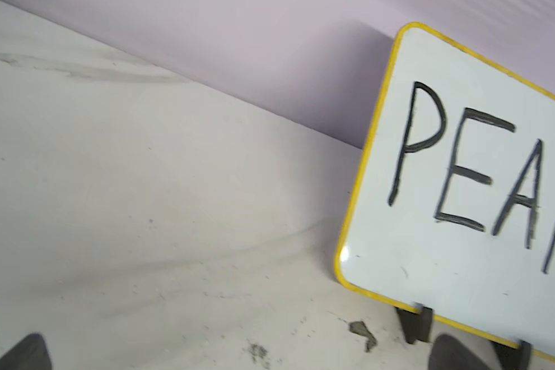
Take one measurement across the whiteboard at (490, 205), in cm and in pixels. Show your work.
True span: about 28.0 cm
Endpoints: (451, 324), (531, 84)
Span in the image = sqrt((531 - 451)^2 + (324 - 84)^2) = 253 px
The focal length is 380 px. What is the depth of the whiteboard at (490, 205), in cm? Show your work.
Distance from the camera = focal length * true span / span in the image = 380 * 28.0 / 253 = 42.1 cm
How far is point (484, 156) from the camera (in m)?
0.430
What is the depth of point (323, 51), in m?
0.509
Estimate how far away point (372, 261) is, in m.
0.385
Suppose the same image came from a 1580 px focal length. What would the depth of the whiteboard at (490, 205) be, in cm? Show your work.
Distance from the camera = focal length * true span / span in the image = 1580 * 28.0 / 253 = 174.9 cm
